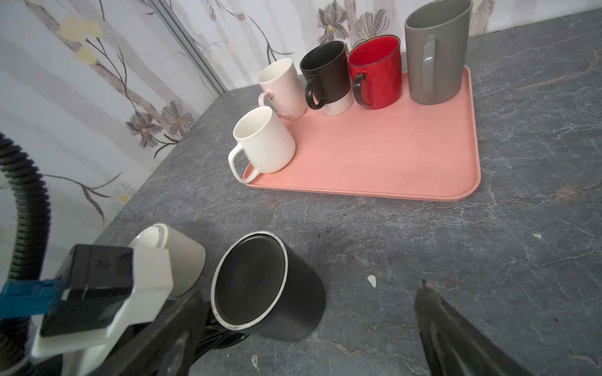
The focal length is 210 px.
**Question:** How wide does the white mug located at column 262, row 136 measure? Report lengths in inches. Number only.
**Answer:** 4.5

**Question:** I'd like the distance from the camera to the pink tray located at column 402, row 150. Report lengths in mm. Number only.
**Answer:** 322

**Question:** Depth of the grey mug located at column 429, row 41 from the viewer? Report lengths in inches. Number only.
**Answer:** 10.9

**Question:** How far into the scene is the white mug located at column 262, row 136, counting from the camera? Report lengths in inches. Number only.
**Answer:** 13.9

